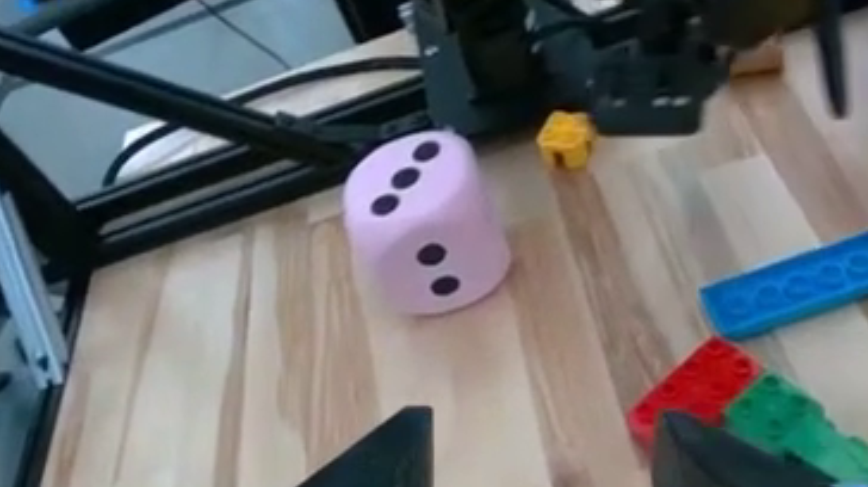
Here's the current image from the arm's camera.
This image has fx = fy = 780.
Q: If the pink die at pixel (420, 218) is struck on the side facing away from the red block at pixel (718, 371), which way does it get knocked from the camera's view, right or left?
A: right
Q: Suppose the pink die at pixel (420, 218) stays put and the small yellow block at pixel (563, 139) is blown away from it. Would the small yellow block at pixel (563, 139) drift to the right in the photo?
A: yes
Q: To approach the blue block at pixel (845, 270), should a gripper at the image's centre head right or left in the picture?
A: right
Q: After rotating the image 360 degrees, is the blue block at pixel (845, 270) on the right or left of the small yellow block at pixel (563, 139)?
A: right
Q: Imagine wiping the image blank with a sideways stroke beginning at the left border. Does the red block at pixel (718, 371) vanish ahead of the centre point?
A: no
